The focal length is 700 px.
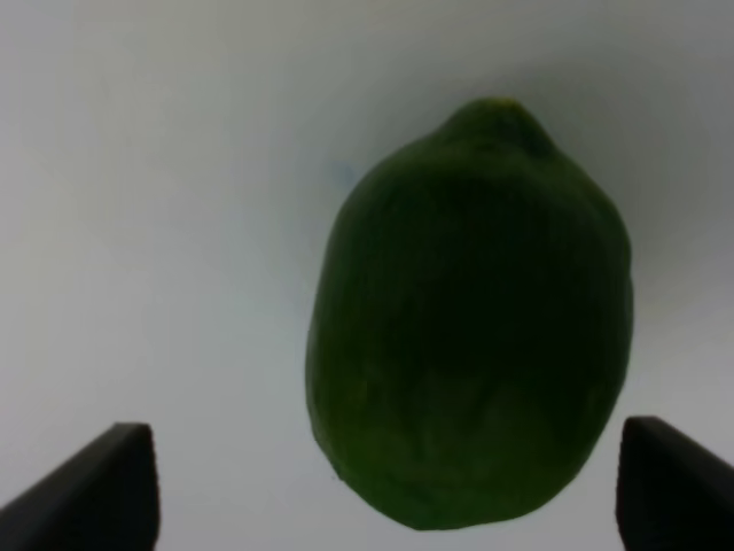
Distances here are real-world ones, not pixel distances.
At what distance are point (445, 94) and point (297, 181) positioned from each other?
0.042 m

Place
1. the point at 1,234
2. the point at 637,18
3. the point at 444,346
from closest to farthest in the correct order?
the point at 444,346 < the point at 637,18 < the point at 1,234

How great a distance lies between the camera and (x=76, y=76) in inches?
6.90

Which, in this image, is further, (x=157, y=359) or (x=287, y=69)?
(x=157, y=359)

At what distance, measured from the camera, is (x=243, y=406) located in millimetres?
202

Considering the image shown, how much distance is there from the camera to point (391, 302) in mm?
118

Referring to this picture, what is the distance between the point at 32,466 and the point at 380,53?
0.167 m

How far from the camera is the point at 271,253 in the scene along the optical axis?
0.184m

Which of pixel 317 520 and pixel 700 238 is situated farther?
pixel 317 520

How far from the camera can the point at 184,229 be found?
18.5 centimetres

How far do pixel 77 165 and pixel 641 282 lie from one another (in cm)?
14.6

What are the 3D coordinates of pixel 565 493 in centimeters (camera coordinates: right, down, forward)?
(5.5, 6.0, 19.7)

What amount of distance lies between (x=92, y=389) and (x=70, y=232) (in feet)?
0.159

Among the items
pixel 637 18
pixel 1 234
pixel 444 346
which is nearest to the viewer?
pixel 444 346

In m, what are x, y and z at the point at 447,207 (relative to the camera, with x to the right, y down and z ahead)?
(0.014, -0.012, 0.120)

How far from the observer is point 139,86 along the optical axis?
0.570 ft

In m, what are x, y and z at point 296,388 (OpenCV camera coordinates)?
(-0.021, 0.031, 0.197)

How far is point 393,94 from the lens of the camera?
0.166 metres

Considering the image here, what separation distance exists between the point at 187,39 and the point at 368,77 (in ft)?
0.145

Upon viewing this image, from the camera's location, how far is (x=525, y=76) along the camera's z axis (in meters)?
0.160

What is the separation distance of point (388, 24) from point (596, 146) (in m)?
0.056

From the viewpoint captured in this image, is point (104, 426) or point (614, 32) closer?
point (614, 32)

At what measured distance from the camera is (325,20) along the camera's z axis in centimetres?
16.2
